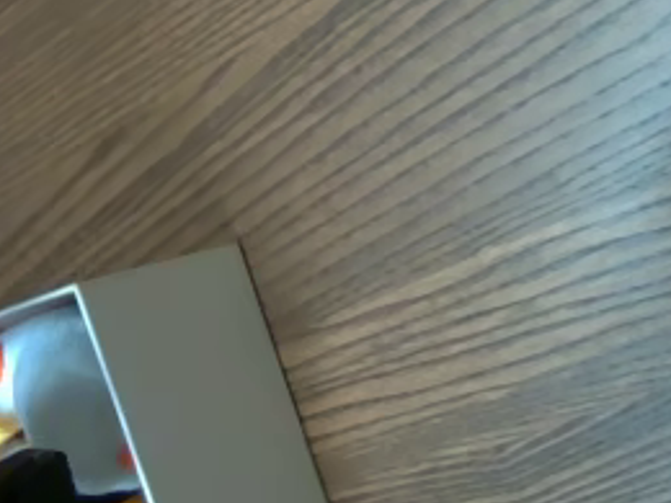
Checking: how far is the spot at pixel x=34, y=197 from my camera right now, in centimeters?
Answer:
The estimated depth of the spot at pixel x=34, y=197 from the camera is 43.6 centimeters.
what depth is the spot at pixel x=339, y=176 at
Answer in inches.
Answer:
The spot at pixel x=339, y=176 appears at a camera distance of 13.7 inches.
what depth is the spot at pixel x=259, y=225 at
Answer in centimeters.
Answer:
The spot at pixel x=259, y=225 has a depth from the camera of 37.1 centimeters.
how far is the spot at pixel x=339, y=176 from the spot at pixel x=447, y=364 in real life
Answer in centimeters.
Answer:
The spot at pixel x=447, y=364 and the spot at pixel x=339, y=176 are 8.8 centimeters apart.
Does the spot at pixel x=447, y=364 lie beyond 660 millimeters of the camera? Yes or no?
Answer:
No.
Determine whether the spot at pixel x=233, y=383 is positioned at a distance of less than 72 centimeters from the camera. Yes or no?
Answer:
Yes.
